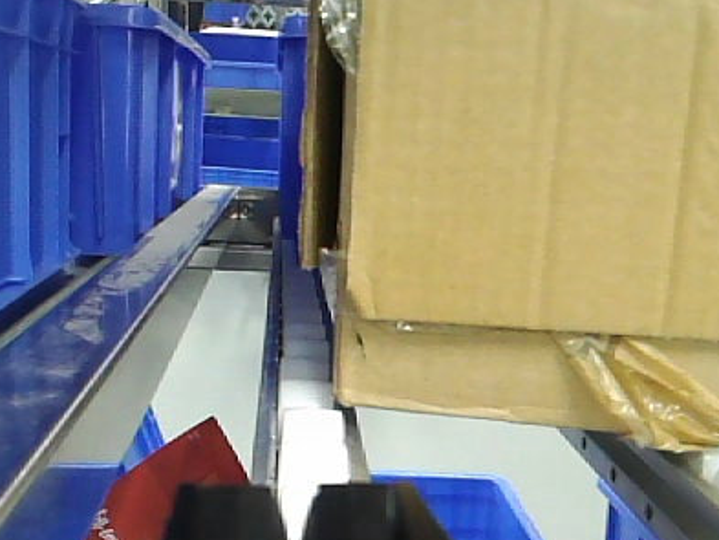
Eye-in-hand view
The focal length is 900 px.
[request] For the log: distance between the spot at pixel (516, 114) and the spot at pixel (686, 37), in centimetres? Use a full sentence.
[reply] The vector from the spot at pixel (516, 114) to the spot at pixel (686, 37) has a length of 5.6 cm.
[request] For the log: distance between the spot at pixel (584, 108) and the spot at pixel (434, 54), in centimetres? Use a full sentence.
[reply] The vector from the spot at pixel (584, 108) to the spot at pixel (434, 54) has a length of 5.1 cm.
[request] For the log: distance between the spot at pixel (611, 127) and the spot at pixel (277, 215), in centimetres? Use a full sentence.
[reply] The vector from the spot at pixel (611, 127) to the spot at pixel (277, 215) has a length of 74.8 cm.
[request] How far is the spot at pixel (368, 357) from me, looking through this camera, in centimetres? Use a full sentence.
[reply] Measured from the camera, the spot at pixel (368, 357) is 32.3 cm away.
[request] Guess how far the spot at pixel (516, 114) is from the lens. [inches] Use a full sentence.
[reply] The distance from the camera to the spot at pixel (516, 114) is 11.8 in.
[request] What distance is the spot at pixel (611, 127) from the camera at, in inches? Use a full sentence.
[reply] Along the camera's viewing axis, the spot at pixel (611, 127) is 11.8 in out.
